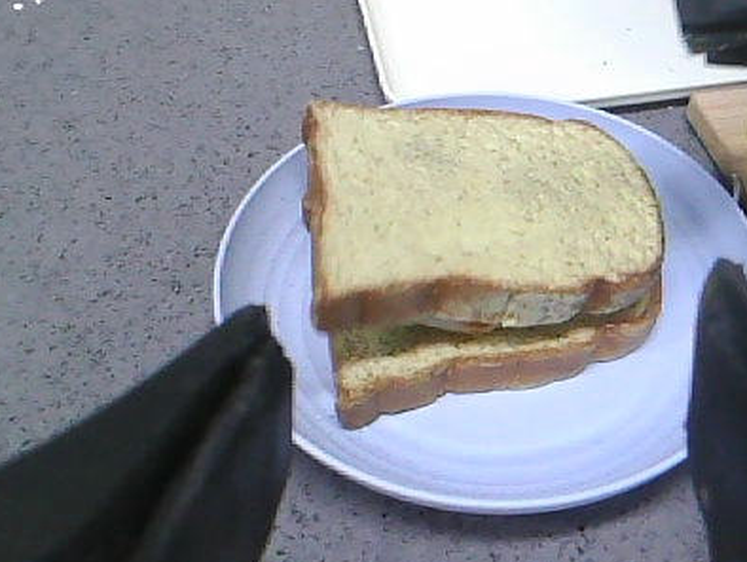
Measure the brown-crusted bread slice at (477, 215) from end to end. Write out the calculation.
True size ≈ 14.0 cm
Endpoints: (306, 215), (660, 215)
Size in pixels = 660 - 306 = 354 px
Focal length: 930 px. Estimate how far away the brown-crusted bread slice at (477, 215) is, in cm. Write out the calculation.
Depth = focal length · true size / size in pixels = 930 · 14.0 / 354 = 36.8 cm
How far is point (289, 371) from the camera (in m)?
0.111
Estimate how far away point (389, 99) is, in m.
0.488
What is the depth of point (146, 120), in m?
0.486
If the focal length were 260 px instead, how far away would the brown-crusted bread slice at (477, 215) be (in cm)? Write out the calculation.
Depth = focal length · true size / size in pixels = 260 · 14.0 / 354 = 10.3 cm
